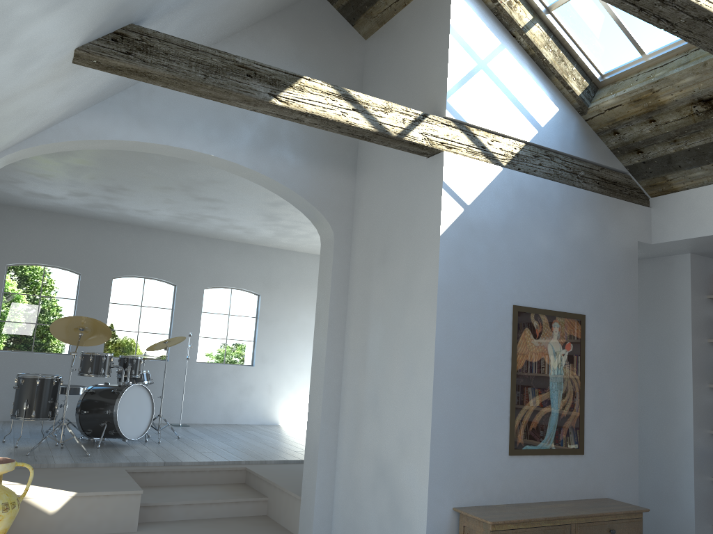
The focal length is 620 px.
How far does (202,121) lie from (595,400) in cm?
371

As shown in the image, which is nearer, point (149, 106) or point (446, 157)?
point (446, 157)

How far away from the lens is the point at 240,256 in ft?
33.4

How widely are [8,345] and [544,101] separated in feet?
25.2

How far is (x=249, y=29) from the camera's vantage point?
505cm

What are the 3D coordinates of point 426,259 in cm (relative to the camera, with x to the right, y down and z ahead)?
(49, -6, 428)

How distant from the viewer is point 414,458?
161 inches

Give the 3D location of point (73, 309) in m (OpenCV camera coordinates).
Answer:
(-4.12, 0.61, 9.00)

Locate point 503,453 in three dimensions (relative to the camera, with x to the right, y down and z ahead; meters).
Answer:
(1.01, 1.29, 4.25)

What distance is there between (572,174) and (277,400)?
6820 mm

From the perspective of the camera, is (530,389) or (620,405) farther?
(620,405)

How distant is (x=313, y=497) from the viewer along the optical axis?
16.1 ft

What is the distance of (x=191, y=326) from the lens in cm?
969

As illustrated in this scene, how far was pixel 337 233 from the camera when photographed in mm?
5248

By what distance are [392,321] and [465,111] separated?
1.61 metres

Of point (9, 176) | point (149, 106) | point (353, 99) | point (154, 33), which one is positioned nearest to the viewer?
point (154, 33)

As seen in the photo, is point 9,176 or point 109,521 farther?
point 9,176

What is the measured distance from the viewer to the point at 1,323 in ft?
28.0

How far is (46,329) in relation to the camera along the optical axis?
8796 millimetres

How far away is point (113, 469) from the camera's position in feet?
18.7

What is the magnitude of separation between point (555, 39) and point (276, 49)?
88.2 inches

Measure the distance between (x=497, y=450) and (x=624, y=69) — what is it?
3.02m

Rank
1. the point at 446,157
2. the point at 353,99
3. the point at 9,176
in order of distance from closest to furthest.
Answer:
the point at 353,99, the point at 446,157, the point at 9,176
